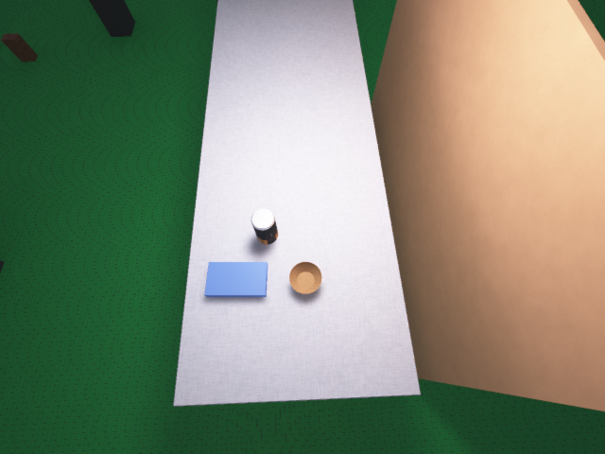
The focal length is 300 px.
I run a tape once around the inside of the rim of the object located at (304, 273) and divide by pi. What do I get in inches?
4

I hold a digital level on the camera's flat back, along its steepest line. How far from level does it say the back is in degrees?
23

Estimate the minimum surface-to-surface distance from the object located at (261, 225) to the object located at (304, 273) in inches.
4

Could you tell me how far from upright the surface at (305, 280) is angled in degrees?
90

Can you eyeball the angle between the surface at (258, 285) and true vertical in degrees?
90

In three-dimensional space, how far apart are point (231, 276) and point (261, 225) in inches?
7

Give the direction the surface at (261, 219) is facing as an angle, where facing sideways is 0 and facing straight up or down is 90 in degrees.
90

